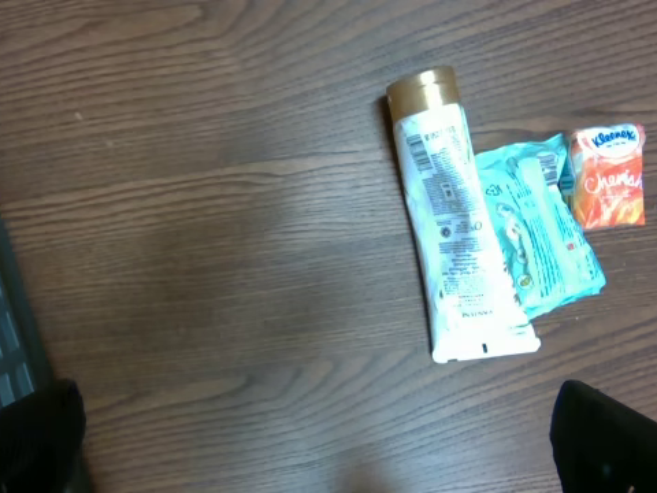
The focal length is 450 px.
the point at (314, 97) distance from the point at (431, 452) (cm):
29.7
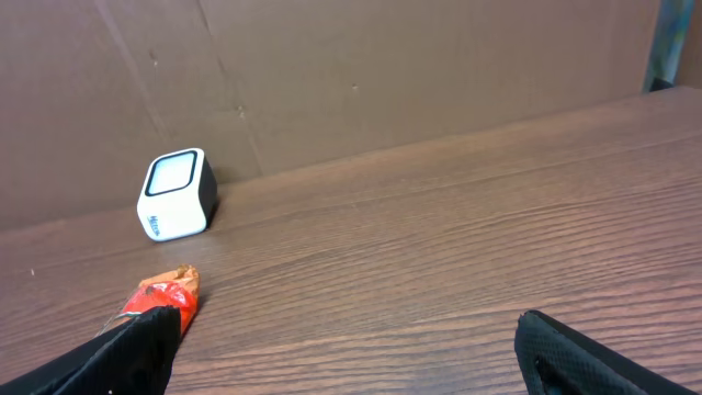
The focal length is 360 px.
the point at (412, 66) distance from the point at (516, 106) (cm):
19.6
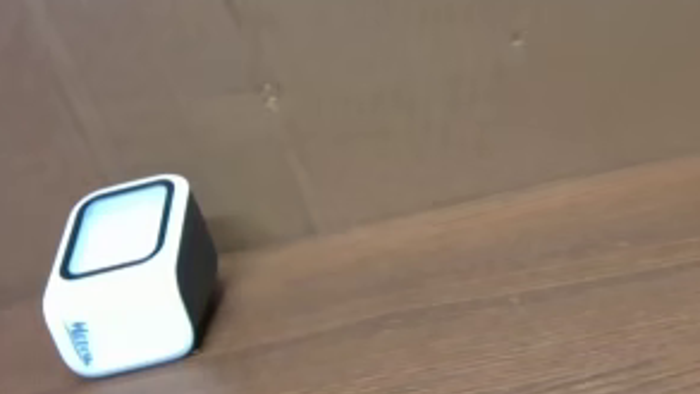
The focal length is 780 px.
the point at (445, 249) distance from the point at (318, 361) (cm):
14.0
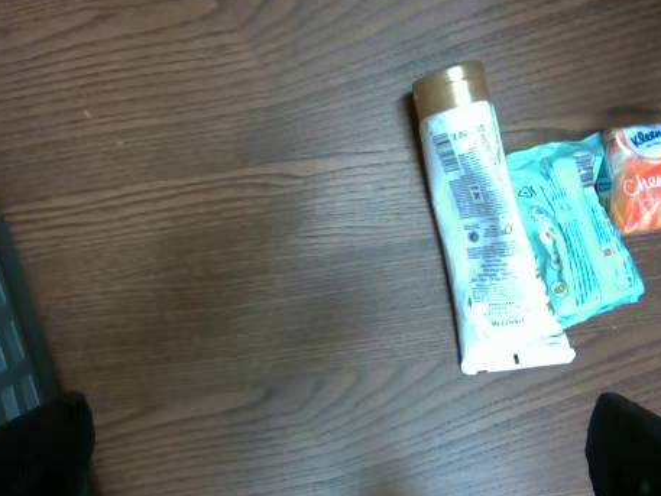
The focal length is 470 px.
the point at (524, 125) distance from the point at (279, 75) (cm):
18.0
